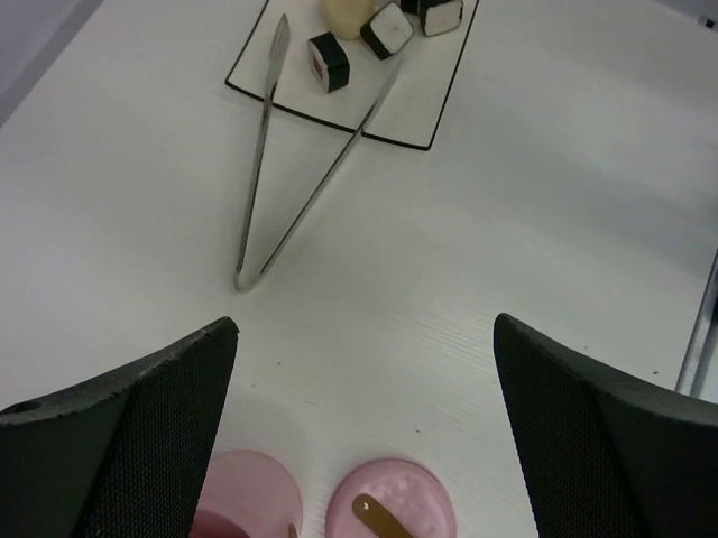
pixel column 185, row 111 distance from lens (centimeters)	44.8
line length pixel column 129, row 272 to pixel column 182, row 67 (centimeters)	22.4
nearer to lens (pixel column 496, row 464 / pixel column 558, row 25)	pixel column 496, row 464
farther item, pixel column 397, row 17 vs pixel column 636, row 452	pixel column 397, row 17
lens-to-pixel column 182, row 67 distance (centimeters)	45.9
